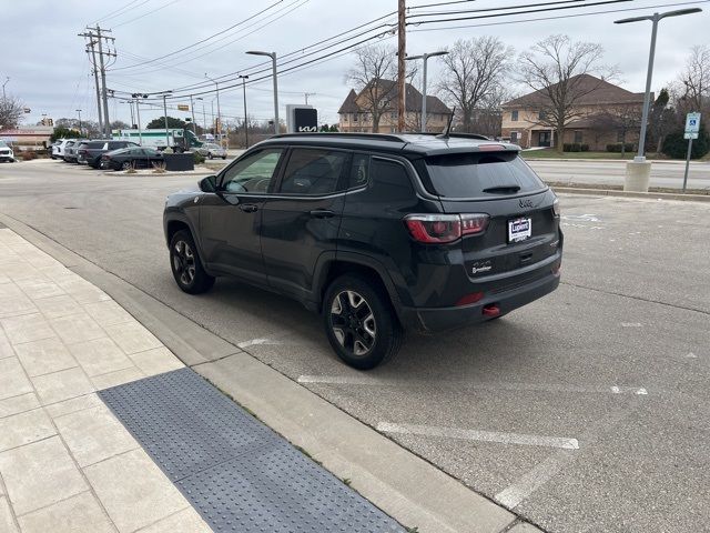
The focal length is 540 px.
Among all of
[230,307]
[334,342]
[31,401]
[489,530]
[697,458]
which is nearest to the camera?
[489,530]

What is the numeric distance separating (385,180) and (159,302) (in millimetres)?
3240

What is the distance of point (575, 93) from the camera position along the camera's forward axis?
65500mm

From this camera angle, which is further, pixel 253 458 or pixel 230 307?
pixel 230 307

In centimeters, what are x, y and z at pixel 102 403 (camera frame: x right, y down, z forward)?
(-171, 93, 367)

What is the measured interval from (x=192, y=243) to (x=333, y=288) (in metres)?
2.41

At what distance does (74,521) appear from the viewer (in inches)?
101

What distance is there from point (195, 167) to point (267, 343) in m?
33.3

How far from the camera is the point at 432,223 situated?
11.9 feet

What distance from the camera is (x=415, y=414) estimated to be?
3605 millimetres

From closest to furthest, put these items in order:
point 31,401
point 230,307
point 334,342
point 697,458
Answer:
1. point 697,458
2. point 31,401
3. point 334,342
4. point 230,307

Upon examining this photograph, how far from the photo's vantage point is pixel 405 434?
337 centimetres

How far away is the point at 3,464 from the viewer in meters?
2.98

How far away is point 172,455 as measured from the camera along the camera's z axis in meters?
3.10

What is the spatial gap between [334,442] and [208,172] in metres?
29.3

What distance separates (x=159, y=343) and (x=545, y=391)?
3.20 metres

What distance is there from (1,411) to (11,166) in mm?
42768

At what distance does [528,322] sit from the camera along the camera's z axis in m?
5.32

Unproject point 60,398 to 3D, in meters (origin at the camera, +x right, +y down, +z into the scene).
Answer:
(-2.02, 0.90, 3.72)

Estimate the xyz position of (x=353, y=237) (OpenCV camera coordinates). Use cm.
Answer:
(-1, -22, 402)

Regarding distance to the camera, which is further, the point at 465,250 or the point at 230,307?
the point at 230,307

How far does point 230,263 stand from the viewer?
5.42 meters

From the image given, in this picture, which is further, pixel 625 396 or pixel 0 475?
pixel 625 396
